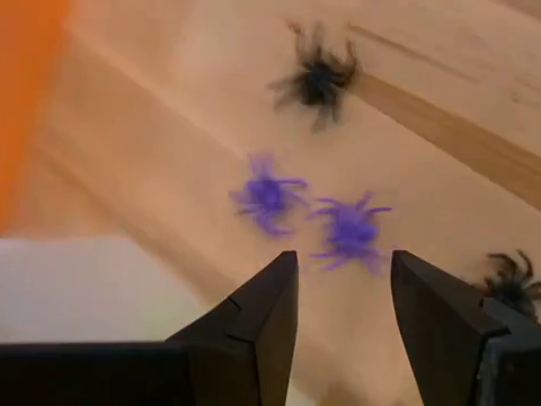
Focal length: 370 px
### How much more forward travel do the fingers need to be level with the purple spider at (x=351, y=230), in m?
About 0.026 m

